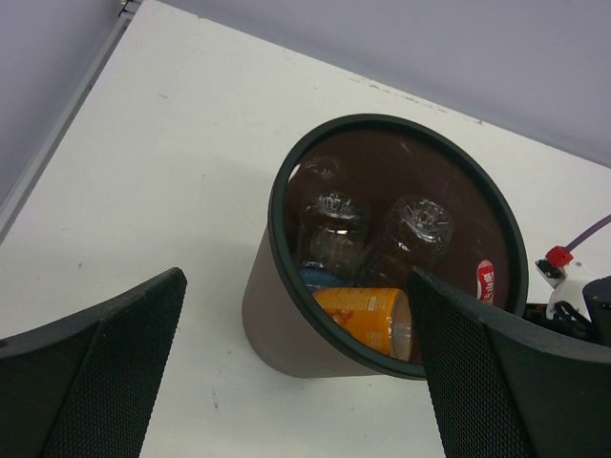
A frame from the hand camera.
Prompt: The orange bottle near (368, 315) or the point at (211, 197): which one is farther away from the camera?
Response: point at (211, 197)

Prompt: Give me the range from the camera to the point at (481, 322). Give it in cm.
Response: 8.7

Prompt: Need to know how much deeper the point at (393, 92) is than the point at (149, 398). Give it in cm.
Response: 58.1

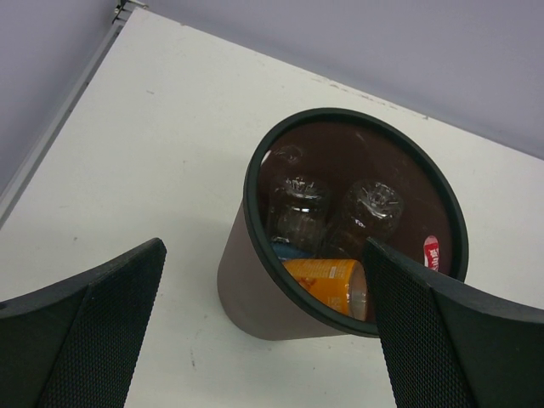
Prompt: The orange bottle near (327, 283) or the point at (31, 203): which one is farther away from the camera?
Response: point at (31, 203)

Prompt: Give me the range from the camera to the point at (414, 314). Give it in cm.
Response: 9.1

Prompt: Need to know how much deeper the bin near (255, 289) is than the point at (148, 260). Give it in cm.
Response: 14.2

